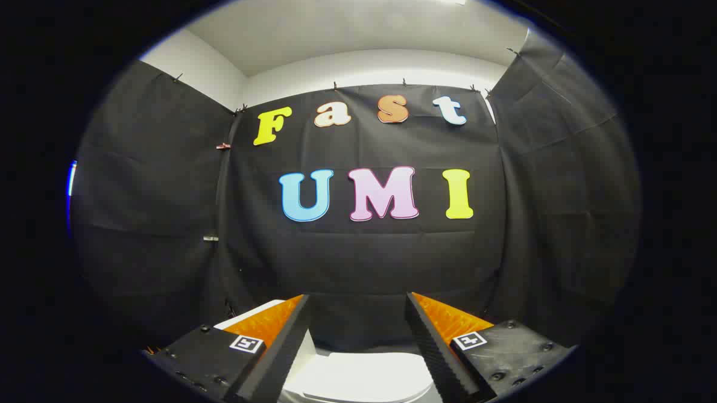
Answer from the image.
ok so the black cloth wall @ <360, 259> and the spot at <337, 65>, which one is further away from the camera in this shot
the spot at <337, 65>
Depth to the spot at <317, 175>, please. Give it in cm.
approx. 114.2 cm
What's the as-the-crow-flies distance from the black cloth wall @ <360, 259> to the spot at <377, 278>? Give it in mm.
approx. 140 mm
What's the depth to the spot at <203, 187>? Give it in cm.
approx. 107.2 cm
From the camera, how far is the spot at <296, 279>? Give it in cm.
approx. 97.6 cm
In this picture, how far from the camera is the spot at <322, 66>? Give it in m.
approx. 1.680 m
